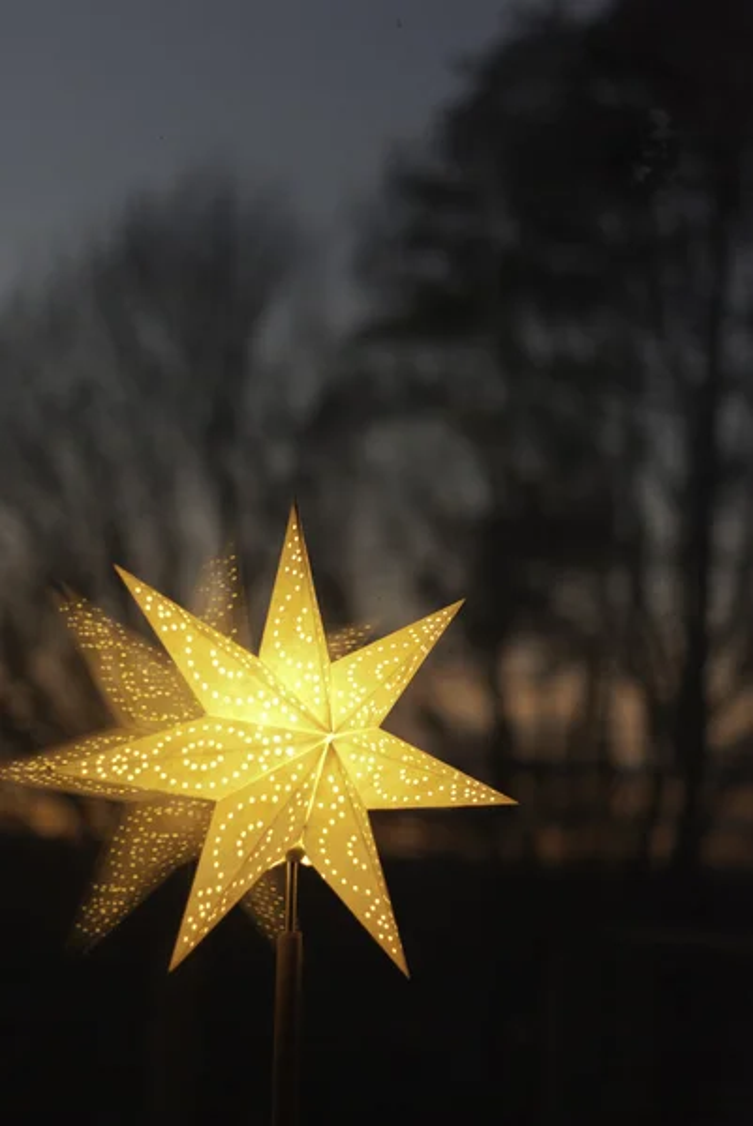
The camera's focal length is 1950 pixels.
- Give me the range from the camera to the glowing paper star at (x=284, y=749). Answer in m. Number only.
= 1.76
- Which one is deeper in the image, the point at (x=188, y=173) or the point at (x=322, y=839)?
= point at (x=188, y=173)
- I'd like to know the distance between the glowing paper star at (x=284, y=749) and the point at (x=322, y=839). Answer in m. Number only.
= 0.09
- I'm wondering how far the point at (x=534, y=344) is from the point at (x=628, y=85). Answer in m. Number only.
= 0.29
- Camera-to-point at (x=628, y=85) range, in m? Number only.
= 2.06
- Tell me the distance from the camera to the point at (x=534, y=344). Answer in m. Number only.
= 2.07
